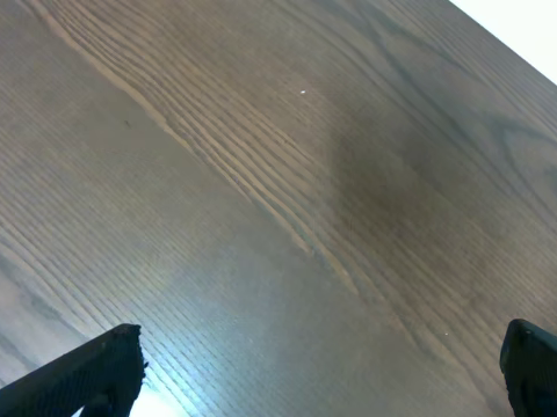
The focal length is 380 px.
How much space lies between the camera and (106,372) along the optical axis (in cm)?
8.4

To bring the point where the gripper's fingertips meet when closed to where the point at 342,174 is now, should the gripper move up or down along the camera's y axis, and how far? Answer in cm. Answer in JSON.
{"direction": "up", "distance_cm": 7.0}

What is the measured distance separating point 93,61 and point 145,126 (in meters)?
0.092

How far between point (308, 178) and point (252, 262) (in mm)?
102

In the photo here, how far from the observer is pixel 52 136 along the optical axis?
391mm

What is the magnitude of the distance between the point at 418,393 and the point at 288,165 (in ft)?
0.844

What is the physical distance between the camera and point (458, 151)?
0.402 metres

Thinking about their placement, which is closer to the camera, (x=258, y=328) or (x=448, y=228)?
(x=258, y=328)

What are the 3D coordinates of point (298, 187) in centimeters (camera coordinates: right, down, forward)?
(2.2, -2.2, 38.8)

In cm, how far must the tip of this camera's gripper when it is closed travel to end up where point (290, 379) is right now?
27.9

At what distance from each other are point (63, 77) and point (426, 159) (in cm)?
39.0

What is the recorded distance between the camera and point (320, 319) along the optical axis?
0.358 m

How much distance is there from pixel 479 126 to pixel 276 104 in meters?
0.232

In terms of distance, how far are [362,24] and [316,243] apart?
0.266m

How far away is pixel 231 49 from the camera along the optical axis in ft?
1.384

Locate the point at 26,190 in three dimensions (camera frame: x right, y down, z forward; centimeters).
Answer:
(-23.7, -1.7, 37.8)

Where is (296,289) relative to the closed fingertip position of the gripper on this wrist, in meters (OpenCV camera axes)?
(0.010, 0.044, 0.269)

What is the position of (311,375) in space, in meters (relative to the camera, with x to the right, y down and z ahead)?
(0.031, 0.155, 0.346)

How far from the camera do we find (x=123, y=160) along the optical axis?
1.273 feet

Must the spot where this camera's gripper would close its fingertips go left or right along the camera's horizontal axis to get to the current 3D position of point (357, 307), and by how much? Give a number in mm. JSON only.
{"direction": "right", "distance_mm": 70}

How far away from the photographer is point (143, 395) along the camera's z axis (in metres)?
0.340

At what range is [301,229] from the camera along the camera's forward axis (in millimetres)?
377

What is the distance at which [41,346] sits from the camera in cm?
34.8

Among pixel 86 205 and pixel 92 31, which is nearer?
pixel 86 205

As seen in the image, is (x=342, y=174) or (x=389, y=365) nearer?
(x=389, y=365)
